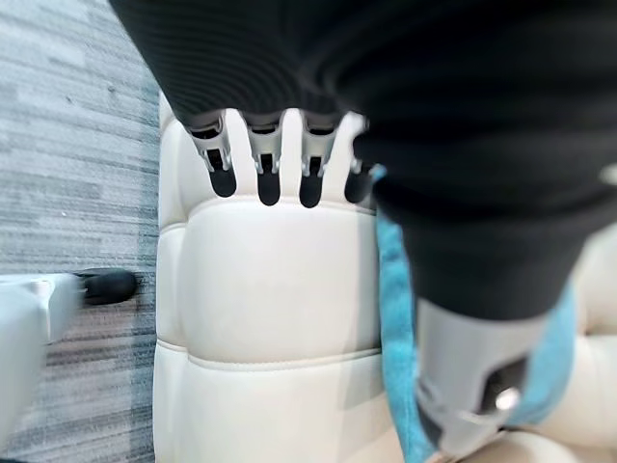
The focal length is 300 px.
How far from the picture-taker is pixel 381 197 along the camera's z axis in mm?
70

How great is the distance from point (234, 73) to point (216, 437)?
0.392 meters

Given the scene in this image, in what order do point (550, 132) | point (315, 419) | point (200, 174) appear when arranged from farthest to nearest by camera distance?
point (200, 174) → point (315, 419) → point (550, 132)

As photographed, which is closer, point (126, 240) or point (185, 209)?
point (185, 209)

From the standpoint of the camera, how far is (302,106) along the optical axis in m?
0.090

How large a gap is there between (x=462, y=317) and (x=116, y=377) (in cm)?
70.7

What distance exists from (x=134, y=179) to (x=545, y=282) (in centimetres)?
73.6

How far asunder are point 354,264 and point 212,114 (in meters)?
0.307

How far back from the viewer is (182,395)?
0.396 meters

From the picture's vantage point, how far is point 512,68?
0.138 feet

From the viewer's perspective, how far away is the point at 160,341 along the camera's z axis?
0.505 m

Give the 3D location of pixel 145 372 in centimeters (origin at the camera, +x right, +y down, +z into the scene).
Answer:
(-34.3, 25.1, 61.5)

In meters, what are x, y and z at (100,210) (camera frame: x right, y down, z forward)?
(-0.424, -0.076, 0.602)

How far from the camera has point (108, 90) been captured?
0.640m

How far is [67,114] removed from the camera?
0.595m

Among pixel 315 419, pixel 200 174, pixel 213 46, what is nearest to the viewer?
pixel 213 46

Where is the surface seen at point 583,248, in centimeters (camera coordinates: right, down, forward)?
(5.0, 0.0, 5.6)

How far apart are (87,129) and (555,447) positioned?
3.596 feet

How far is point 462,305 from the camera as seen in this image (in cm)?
6.5

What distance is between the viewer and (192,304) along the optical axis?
39.9 centimetres

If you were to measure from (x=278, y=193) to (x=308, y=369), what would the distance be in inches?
9.08

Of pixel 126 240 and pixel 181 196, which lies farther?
pixel 126 240
